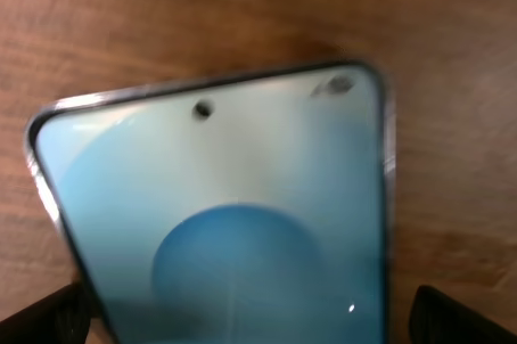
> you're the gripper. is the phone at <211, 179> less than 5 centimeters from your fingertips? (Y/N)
Y.
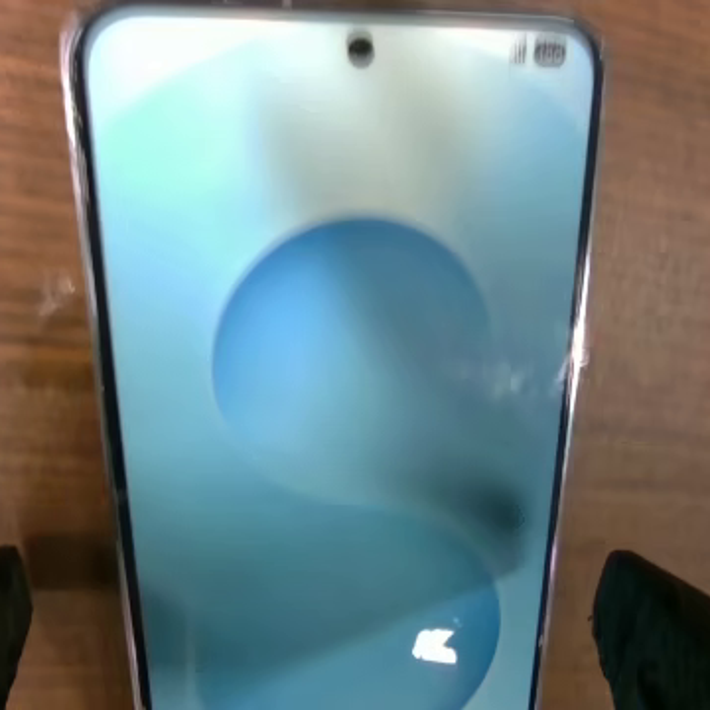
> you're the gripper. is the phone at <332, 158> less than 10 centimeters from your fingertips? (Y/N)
Y.
